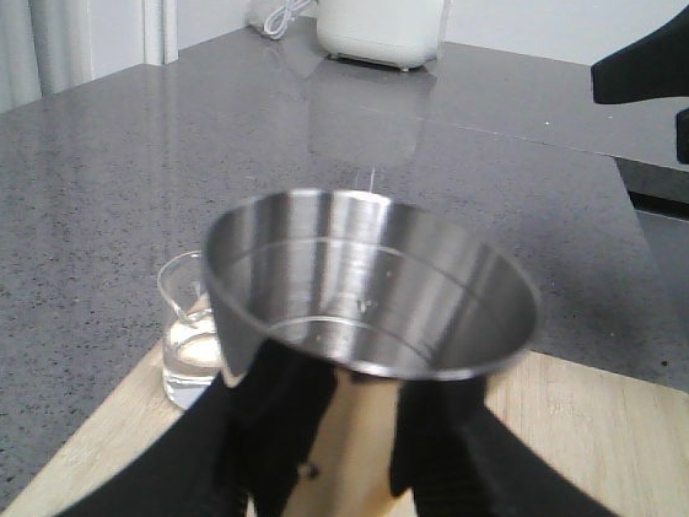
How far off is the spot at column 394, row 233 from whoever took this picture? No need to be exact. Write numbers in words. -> one hundred three millimetres
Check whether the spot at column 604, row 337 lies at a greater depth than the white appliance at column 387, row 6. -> no
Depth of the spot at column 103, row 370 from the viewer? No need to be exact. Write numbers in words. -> three hundred eighteen millimetres
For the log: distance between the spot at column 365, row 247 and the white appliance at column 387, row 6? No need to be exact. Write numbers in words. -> eight hundred ninety-four millimetres
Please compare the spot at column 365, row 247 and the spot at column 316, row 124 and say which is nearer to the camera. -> the spot at column 365, row 247
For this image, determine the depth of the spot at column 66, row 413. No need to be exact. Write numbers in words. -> two hundred ninety-one millimetres
